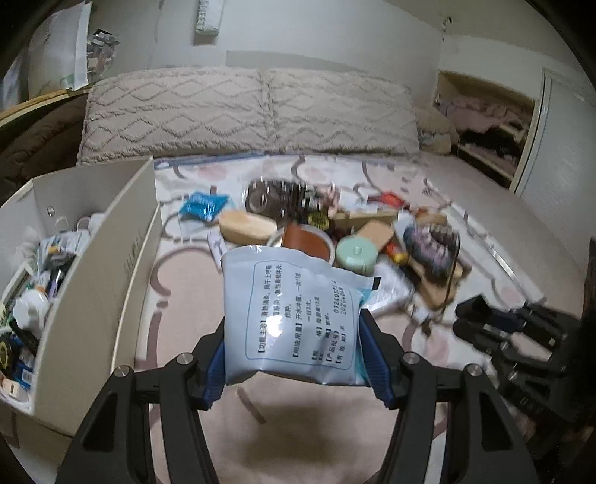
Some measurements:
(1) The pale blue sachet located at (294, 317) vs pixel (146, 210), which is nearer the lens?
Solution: When the pale blue sachet located at (294, 317) and pixel (146, 210) are compared by distance to the camera, the closer is the pale blue sachet located at (294, 317).
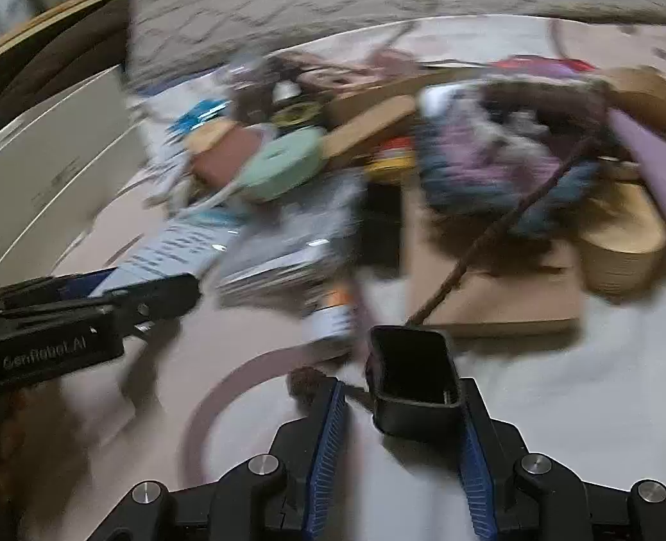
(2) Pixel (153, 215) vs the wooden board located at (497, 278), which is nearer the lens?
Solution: When pixel (153, 215) and the wooden board located at (497, 278) are compared by distance to the camera, the closer is the wooden board located at (497, 278).
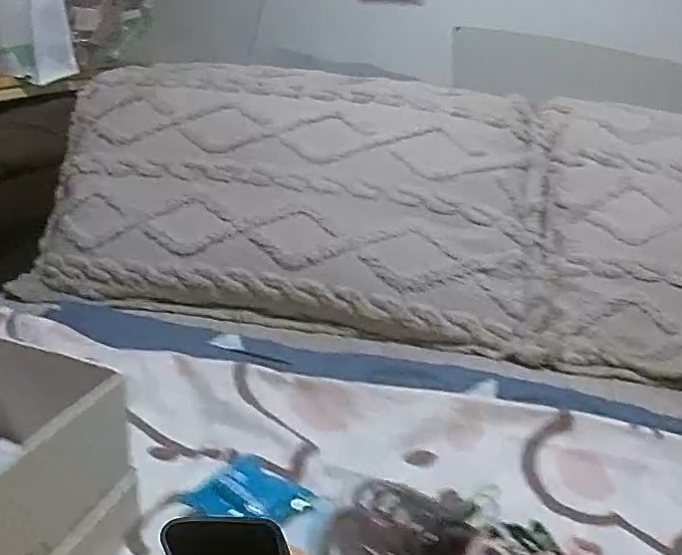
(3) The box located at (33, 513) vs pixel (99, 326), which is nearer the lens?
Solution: When the box located at (33, 513) and pixel (99, 326) are compared by distance to the camera, the closer is the box located at (33, 513).
